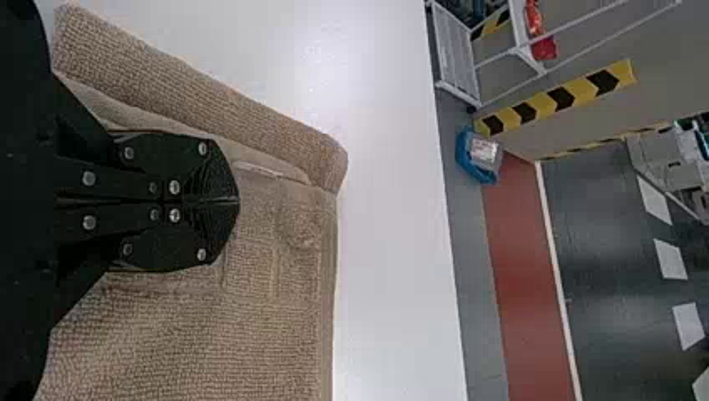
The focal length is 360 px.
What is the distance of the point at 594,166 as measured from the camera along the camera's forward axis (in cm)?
386.8

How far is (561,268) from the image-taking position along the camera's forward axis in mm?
2593

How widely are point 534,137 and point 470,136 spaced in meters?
0.54

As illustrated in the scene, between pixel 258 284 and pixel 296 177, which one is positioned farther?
pixel 296 177

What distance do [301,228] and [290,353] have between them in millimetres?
82

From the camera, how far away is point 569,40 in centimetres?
187.8

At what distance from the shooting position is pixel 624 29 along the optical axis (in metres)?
1.61

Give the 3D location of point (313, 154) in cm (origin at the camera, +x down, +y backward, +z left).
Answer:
(-3.3, -26.8, 3.4)

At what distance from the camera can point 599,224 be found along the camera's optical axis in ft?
11.43

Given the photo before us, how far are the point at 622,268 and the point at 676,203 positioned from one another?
502.4 centimetres

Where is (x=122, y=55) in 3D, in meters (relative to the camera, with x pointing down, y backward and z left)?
(-0.077, -0.194, 0.128)

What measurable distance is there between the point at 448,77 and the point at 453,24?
43.8 cm

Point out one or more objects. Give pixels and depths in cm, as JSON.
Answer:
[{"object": "towel", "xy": [275, 326], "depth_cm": 23.0}]

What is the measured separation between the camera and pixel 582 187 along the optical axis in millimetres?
3389

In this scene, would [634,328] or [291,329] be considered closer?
[291,329]

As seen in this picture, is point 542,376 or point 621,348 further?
point 621,348

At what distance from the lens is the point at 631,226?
433.6 cm

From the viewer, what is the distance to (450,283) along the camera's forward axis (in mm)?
364
